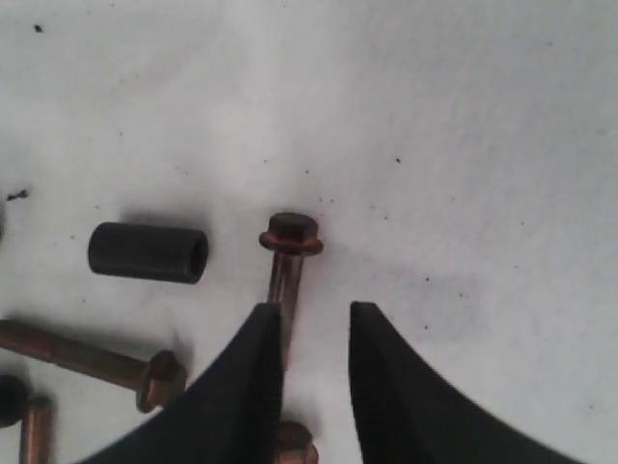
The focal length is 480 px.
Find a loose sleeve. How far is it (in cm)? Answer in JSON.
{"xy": [148, 251], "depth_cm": 15.2}
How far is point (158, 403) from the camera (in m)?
0.16
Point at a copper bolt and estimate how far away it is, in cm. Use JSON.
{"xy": [291, 253], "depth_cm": 15.2}
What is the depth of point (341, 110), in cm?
15.5
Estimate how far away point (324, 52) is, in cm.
15.4
